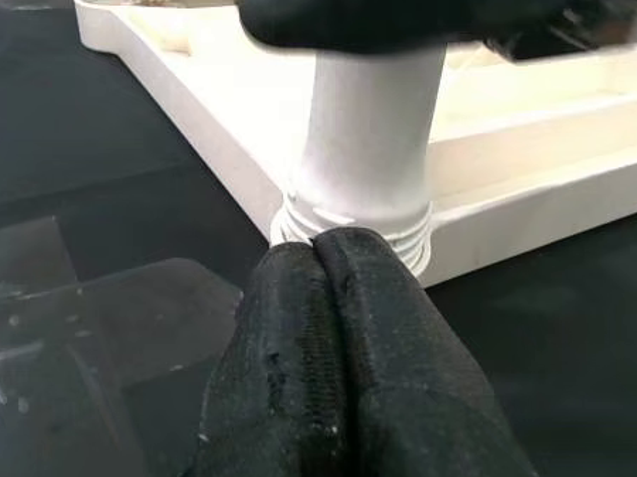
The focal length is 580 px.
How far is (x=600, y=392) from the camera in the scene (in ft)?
0.663

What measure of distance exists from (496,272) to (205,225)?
0.127 metres

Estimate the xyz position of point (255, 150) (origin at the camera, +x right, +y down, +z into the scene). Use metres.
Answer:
(-0.027, -0.038, 0.242)

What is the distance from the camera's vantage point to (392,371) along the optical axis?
0.203 feet

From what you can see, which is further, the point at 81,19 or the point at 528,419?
the point at 81,19

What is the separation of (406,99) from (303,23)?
5.8cm

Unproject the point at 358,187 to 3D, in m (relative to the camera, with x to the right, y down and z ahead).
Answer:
(0.012, -0.016, 0.175)

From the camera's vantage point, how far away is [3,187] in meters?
0.263

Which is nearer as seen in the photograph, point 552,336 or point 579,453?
point 579,453

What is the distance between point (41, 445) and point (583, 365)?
7.15 inches

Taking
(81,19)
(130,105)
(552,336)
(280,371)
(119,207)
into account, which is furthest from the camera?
(81,19)

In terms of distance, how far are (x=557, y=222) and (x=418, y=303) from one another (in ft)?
0.673

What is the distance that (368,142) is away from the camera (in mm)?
167

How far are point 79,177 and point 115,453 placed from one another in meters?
0.155

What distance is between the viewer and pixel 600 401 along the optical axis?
0.654 feet

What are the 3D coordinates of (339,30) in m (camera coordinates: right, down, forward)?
(0.004, -0.041, 0.110)

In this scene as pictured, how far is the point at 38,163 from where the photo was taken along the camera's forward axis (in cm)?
28.2

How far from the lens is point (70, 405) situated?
177 mm

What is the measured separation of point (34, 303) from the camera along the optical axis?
0.208 metres

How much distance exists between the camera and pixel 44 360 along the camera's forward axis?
0.189m

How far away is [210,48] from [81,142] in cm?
13.5

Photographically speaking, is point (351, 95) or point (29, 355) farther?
point (29, 355)

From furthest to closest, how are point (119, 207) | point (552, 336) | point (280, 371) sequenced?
point (119, 207) → point (552, 336) → point (280, 371)
